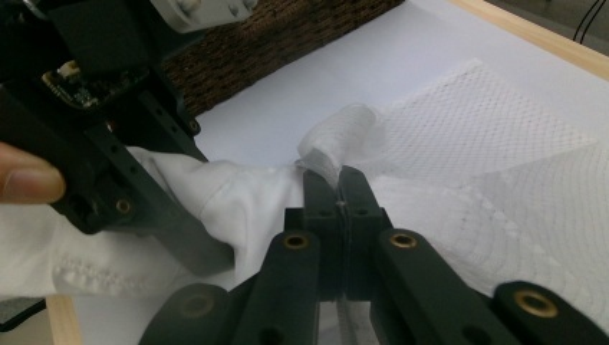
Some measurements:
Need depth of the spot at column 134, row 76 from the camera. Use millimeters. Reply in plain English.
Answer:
It's about 129 millimetres away.
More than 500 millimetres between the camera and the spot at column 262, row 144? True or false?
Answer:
false
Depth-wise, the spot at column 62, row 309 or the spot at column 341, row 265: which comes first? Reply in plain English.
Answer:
That would be the spot at column 341, row 265.
